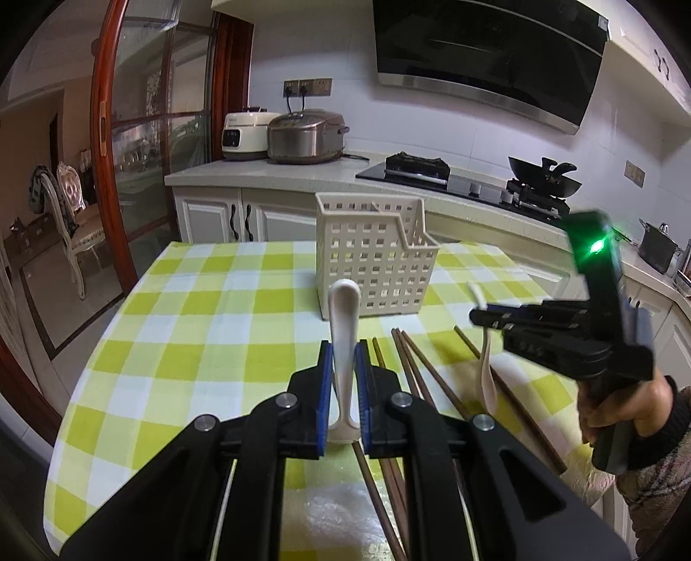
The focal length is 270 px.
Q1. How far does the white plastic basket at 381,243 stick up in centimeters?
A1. 14.7 cm

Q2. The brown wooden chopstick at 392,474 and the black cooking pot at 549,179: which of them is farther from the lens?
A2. The black cooking pot

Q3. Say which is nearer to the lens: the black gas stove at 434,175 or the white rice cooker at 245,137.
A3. The black gas stove

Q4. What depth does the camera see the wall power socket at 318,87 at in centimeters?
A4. 102.2 cm

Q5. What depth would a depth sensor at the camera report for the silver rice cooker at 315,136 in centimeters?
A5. 83.8 cm

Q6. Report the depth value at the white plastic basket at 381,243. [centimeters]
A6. 29.7 cm

